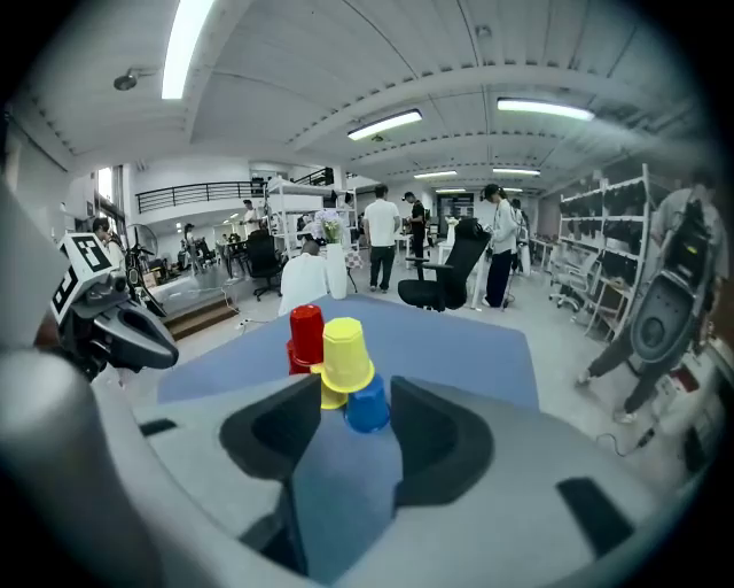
What's the distance to pixel [373, 378] from the camera position in feet?
approximately 0.7 feet

Compute the depth of pixel [284, 306] in camera coordinates. In feet, please.
approximately 4.7 feet

I'd like the distance from the camera to pixel [415, 241]. In feet, please.
approximately 12.0 feet

Estimate the true distance between pixel [415, 241] and pixel [364, 248]. In feet, please.
approximately 6.1 feet

What depth would a depth sensor at the camera report for pixel [411, 159] in feet?
approximately 12.8 feet

In terms of distance from the camera, does pixel [421, 232] exceed pixel [364, 248]?
no

